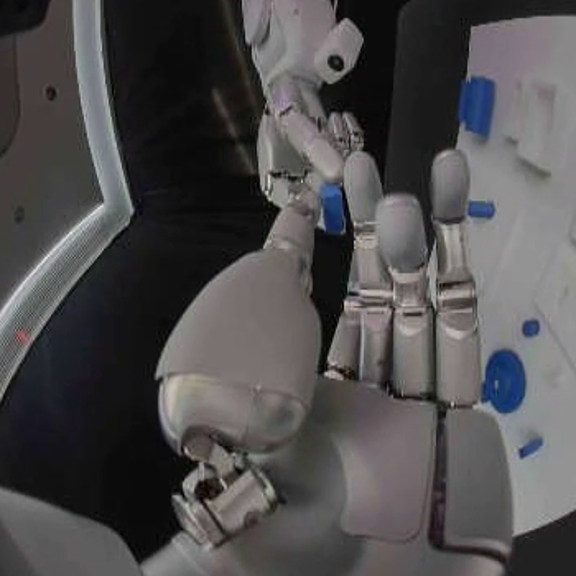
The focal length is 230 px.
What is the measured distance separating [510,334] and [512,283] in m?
0.045

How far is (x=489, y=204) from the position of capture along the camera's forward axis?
0.565ft

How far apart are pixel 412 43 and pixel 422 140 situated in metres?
0.213

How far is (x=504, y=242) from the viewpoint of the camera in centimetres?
16.4

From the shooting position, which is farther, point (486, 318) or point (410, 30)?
point (410, 30)

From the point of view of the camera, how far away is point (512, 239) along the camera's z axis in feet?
0.498

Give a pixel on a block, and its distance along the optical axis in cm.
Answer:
(479,102), 15.3 cm

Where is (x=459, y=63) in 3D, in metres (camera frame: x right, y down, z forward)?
(0.259, -0.271, 0.197)

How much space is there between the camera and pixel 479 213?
0.578ft

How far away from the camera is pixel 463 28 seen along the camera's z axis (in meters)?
0.165

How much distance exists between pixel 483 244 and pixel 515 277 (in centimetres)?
5.8

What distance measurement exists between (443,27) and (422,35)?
0.090 m

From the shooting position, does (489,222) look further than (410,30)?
No

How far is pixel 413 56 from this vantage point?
327 millimetres

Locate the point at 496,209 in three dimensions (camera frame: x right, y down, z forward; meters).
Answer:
(0.231, -0.063, 0.170)

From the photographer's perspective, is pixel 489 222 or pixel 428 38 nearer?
pixel 489 222

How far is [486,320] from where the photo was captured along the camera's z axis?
20.2cm

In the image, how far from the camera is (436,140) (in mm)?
297
